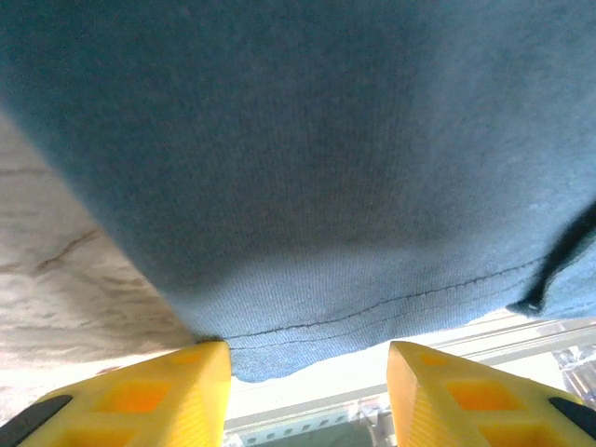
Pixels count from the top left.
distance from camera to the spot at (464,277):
91mm
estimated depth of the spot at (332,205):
62mm
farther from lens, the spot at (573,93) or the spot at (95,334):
the spot at (95,334)
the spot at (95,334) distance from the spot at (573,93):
100mm
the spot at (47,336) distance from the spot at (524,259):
111mm
